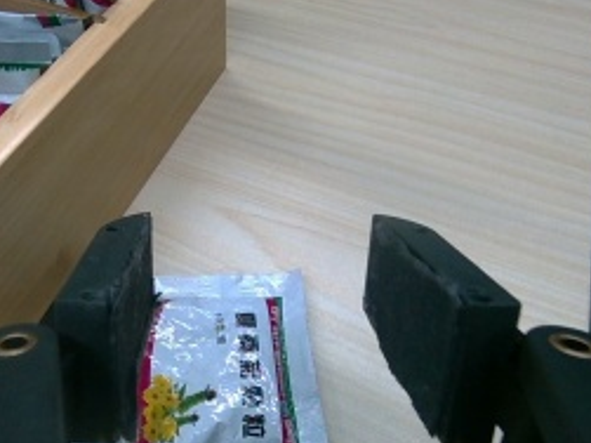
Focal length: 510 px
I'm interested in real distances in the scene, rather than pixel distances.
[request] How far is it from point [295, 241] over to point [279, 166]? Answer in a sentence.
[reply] distance from point [295, 241] to point [279, 166] is roughly 1.6 inches
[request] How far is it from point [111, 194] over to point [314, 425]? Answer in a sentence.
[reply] distance from point [111, 194] to point [314, 425] is roughly 4.4 inches
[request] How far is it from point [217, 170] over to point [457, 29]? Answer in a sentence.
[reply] distance from point [217, 170] to point [457, 29] is roughly 6.8 inches
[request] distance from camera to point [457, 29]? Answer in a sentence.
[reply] The depth at point [457, 29] is 12.1 inches.
